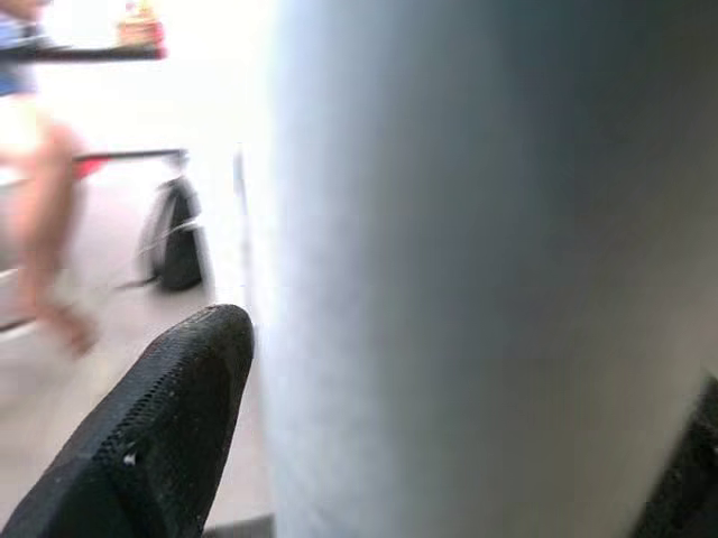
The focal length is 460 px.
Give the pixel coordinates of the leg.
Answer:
(495,269)

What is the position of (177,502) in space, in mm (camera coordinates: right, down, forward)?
(-25, 33, 63)

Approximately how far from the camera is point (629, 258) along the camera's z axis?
0.125 ft

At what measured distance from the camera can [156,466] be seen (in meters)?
0.059

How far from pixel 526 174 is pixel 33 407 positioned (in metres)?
1.015

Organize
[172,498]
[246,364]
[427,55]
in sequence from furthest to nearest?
[246,364], [172,498], [427,55]

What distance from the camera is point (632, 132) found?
1.36 inches

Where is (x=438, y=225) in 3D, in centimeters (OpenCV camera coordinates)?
(0.6, -0.3, 3.8)

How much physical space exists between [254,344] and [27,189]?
929mm

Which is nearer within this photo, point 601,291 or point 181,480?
point 601,291

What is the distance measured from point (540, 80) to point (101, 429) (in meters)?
0.064

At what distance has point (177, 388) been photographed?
65 mm

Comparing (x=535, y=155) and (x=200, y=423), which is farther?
(x=200, y=423)

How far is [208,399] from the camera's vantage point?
2.84 inches

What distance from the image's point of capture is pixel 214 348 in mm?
77

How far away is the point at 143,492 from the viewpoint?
0.189ft

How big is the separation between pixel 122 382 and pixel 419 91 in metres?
0.060

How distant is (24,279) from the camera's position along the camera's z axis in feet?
2.674
